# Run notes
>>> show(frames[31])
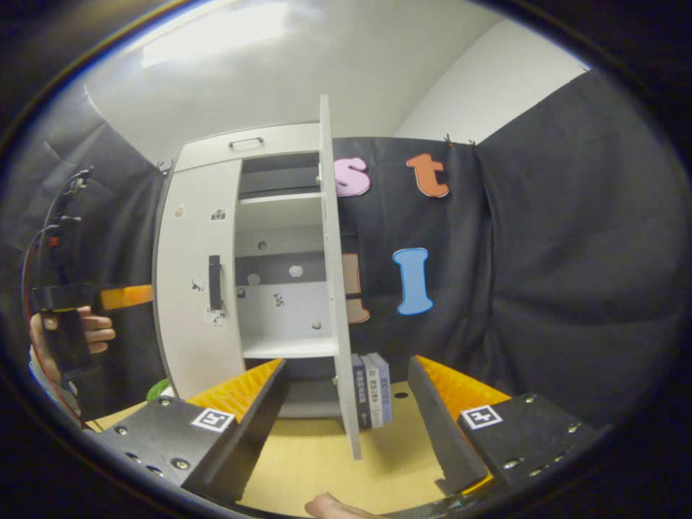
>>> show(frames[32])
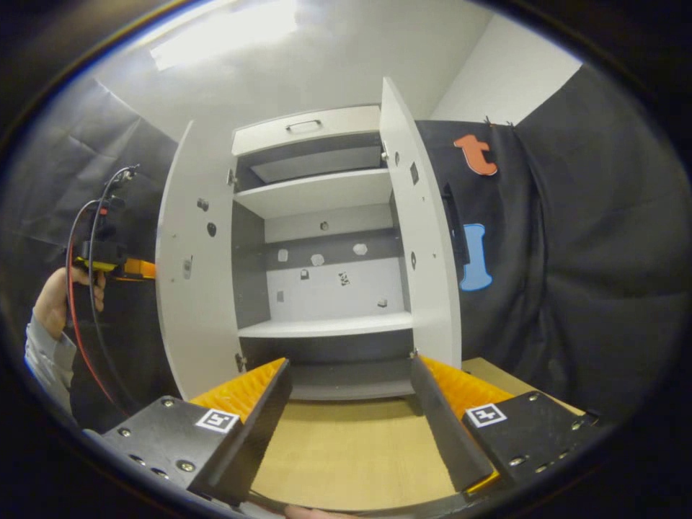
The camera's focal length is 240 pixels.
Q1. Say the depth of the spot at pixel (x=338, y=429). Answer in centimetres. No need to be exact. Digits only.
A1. 47

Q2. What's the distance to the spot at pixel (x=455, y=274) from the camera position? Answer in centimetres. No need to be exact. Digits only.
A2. 27

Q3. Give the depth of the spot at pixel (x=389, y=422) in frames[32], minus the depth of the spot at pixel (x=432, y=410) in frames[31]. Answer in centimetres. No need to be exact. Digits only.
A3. 39

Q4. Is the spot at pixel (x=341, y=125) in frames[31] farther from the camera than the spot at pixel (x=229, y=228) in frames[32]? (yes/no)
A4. yes

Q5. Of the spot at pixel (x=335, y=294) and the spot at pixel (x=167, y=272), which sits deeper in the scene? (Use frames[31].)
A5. spot at pixel (x=167, y=272)

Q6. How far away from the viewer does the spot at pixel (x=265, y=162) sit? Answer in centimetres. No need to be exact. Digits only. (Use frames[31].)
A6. 64

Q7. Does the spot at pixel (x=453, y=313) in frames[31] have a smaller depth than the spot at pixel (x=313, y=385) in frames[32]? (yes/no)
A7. no

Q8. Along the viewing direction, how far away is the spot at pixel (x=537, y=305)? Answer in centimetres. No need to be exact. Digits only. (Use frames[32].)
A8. 80

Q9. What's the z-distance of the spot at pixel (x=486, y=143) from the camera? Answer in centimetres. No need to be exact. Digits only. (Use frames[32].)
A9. 89

